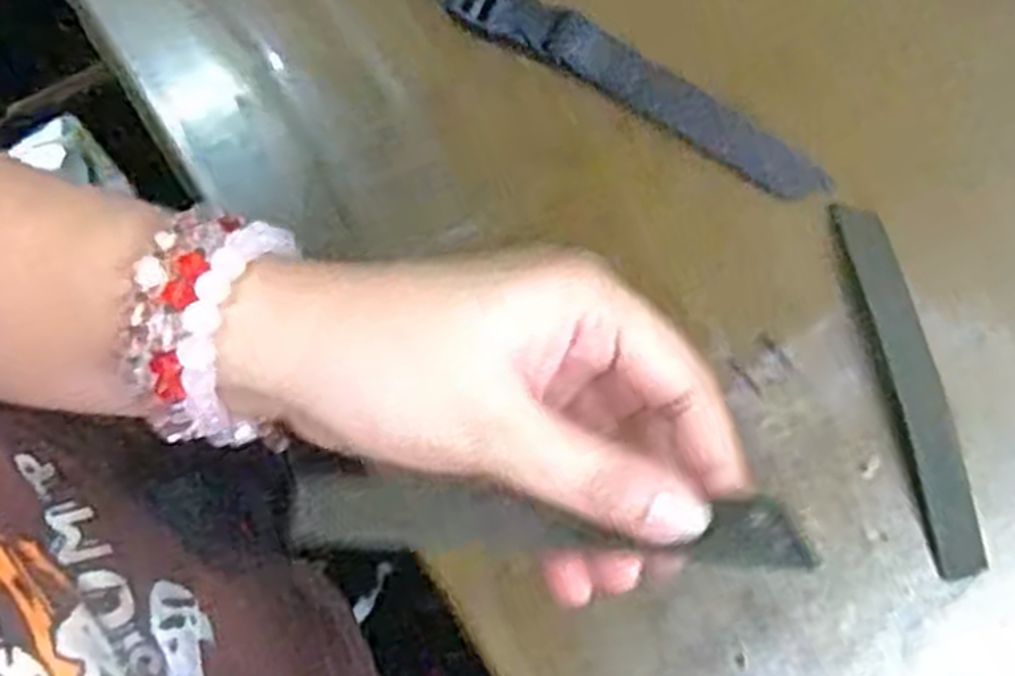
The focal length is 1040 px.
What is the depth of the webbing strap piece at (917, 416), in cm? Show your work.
Opposite edges: (851, 207), (972, 578)
Real size ≈ 13.6 cm
Size in the image = √((972 − 851)² + (578 − 207)²) = 390 px
Distance from the camera = focal length × real size ÷ size in the image = 1040 × 13.6 ÷ 390 = 36.3 cm
